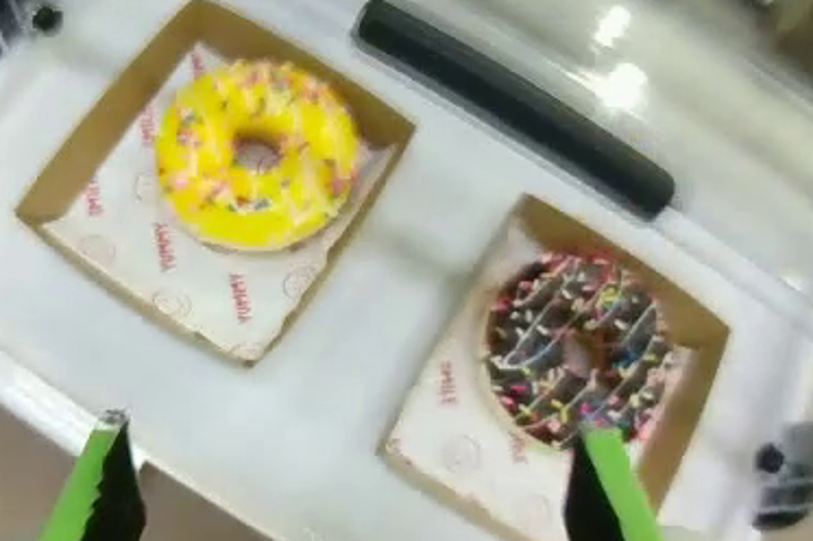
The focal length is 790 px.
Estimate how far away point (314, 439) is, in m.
0.349
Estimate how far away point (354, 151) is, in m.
0.365
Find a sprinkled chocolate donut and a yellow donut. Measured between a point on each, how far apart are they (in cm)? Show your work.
Sprinkled chocolate donut: at (574, 358), depth ≈ 33.5 cm
Yellow donut: at (269, 103), depth ≈ 36.0 cm
Gap across the image ≈ 17.8 cm
Depth gap = 36.0 - 33.5 = 2.5 cm
Total distance = sqrt(gap across the image^2 + depth gap^2) = sqrt(17.8^2 + 2.5^2) = 18.0 cm
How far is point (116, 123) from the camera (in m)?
0.371
